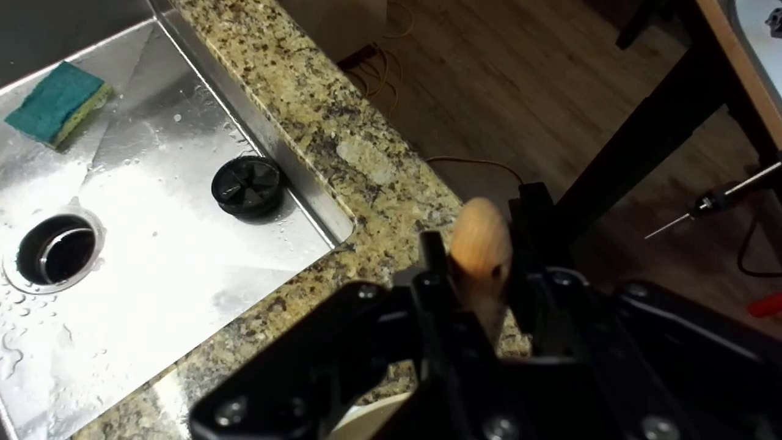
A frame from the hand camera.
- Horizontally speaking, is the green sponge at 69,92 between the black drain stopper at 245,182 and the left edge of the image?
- yes
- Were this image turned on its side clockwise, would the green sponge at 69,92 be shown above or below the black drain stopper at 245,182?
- above
